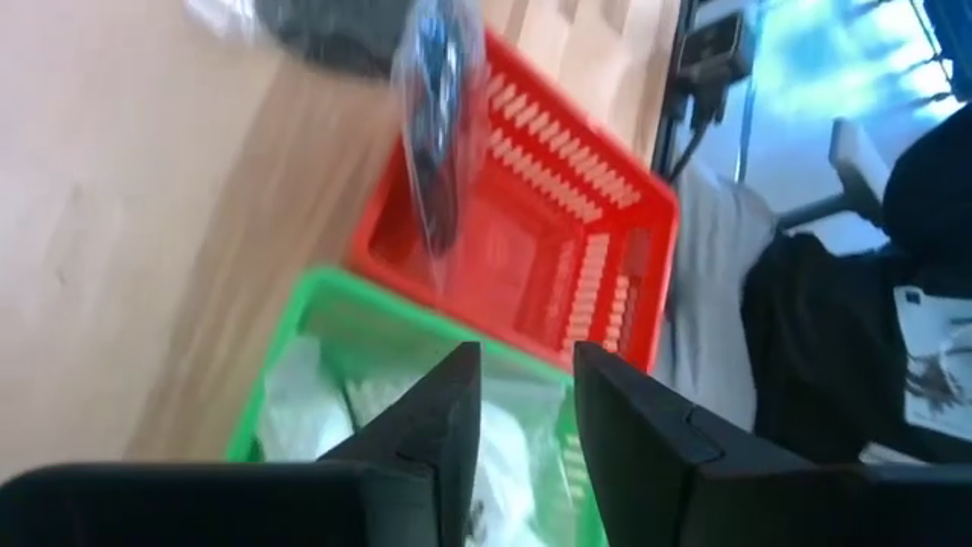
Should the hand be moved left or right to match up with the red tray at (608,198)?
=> right
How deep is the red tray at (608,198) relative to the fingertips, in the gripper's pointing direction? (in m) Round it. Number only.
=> 0.17
